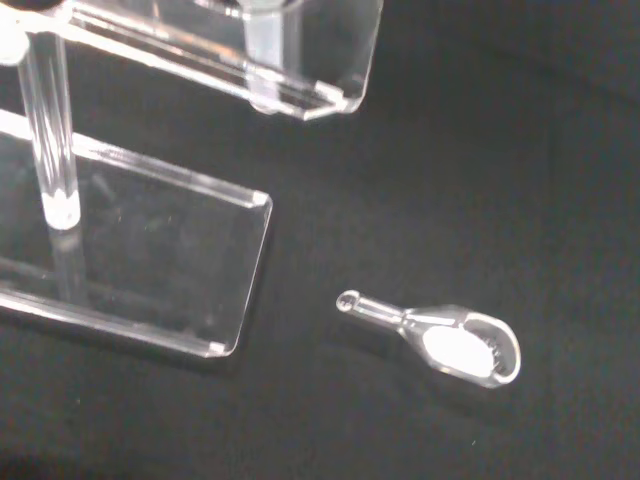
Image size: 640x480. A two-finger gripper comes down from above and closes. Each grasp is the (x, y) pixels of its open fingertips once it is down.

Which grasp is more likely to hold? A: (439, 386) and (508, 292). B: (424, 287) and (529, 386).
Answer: B

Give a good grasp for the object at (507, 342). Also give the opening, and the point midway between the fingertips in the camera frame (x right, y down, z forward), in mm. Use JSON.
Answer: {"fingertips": [[455, 392], [458, 296]], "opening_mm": 57, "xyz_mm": [75, 57, 344]}

